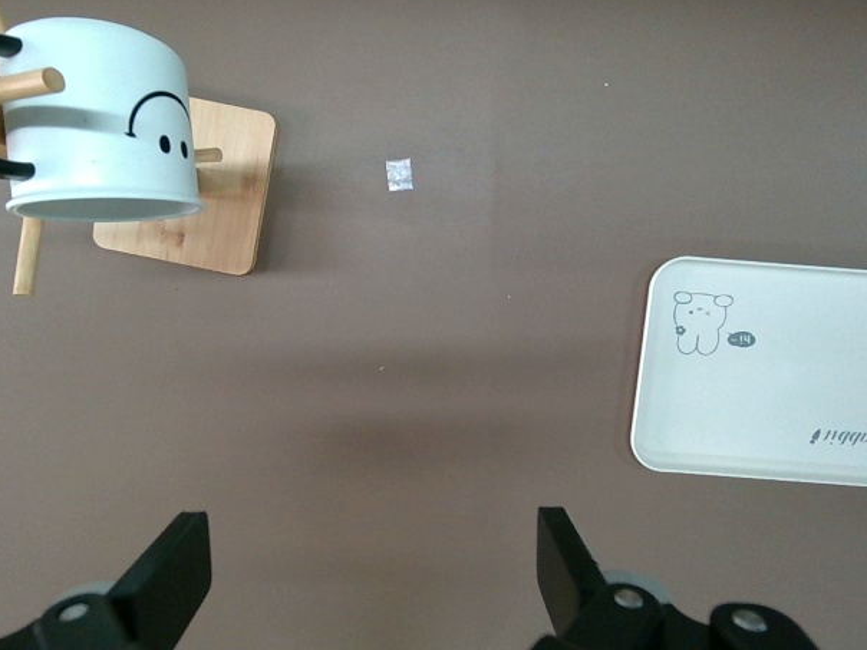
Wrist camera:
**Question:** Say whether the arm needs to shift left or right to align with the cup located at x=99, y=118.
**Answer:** left

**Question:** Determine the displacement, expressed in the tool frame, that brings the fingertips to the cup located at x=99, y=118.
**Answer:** left 0.141 m; up 0.146 m; forward 0.115 m

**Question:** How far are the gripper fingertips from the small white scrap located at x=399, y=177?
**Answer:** 0.432 m

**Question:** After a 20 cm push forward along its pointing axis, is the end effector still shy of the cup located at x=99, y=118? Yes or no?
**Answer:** no

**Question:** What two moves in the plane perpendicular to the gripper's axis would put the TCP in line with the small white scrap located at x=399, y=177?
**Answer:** left 0.003 m; up 0.161 m

